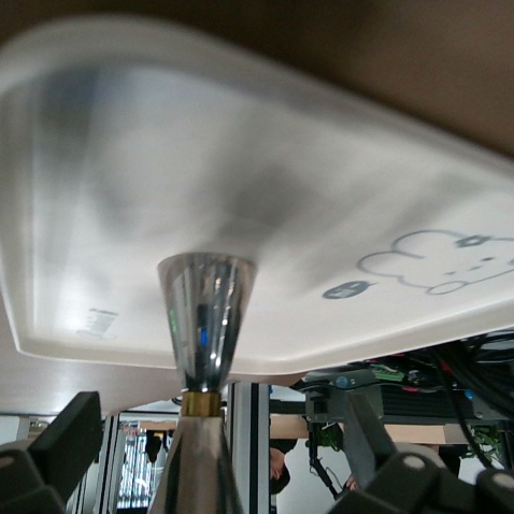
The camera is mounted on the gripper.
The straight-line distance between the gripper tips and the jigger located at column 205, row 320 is 41 mm.
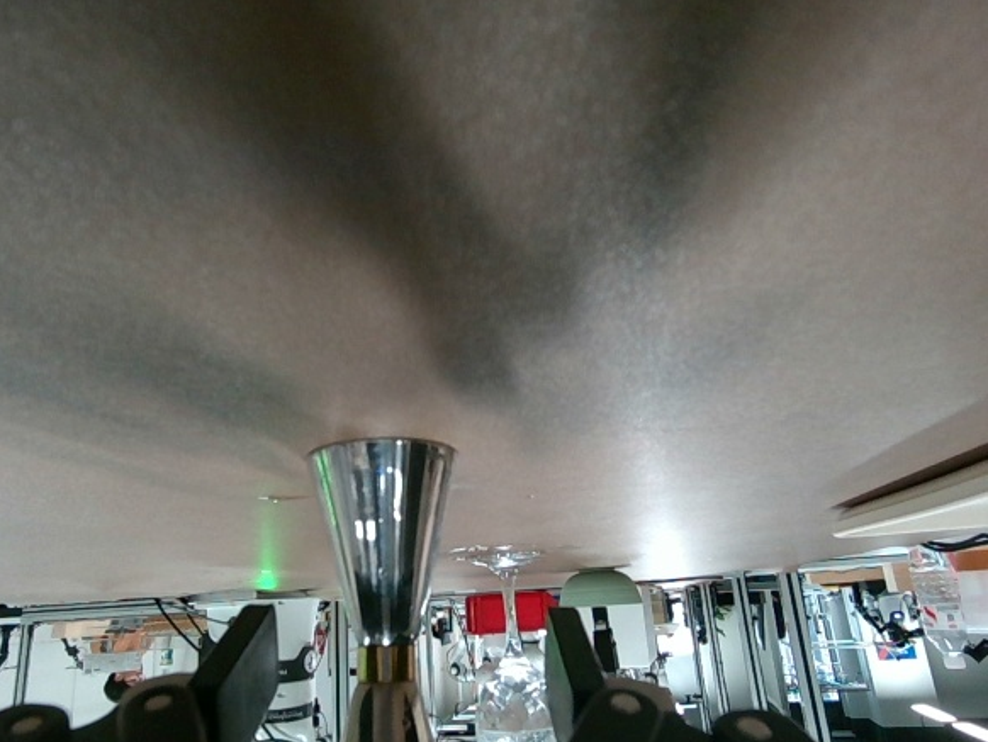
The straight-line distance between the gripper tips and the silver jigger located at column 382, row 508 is 39 mm.
